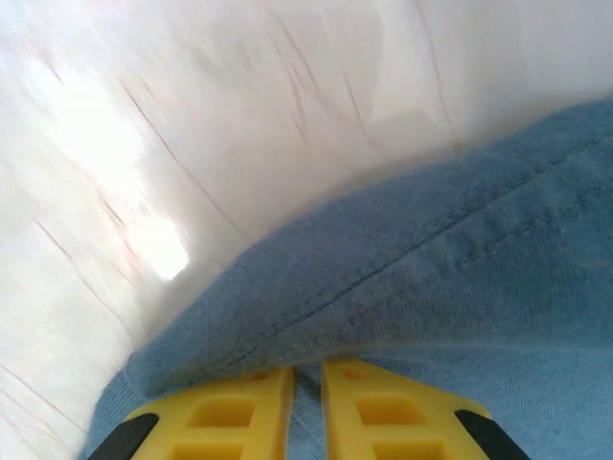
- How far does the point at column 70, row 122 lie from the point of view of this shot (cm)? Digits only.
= 6.9
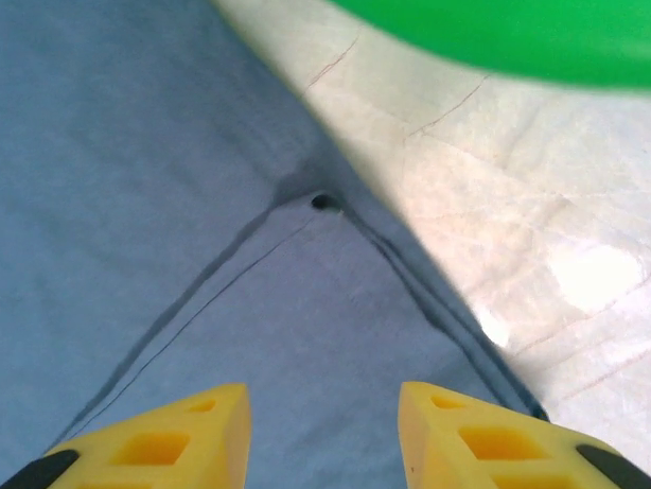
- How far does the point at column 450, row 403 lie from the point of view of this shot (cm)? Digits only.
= 7.9
